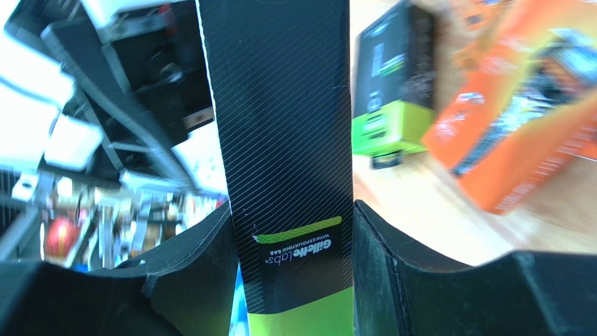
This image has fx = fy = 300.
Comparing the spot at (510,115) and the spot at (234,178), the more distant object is the spot at (510,115).
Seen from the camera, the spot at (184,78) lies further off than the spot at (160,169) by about 44 millimeters.
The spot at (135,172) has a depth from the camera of 218 millimeters.
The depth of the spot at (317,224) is 104 millimeters.
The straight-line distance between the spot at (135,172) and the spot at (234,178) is 145 millimeters.
